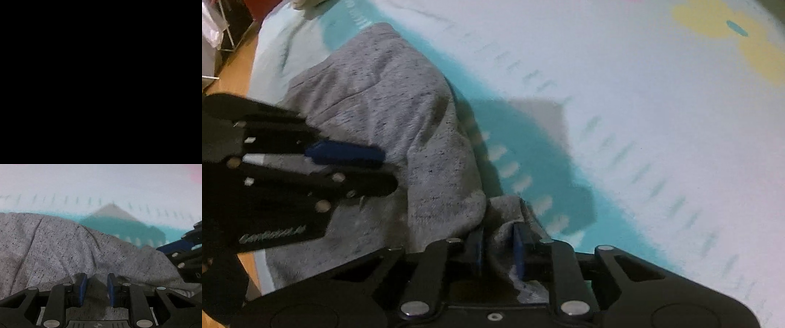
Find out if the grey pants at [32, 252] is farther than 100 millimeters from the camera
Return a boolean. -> true
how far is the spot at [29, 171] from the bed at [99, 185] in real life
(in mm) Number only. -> 168
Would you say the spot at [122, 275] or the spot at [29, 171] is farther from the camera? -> spot at [29, 171]
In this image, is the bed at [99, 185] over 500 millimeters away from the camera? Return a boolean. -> false
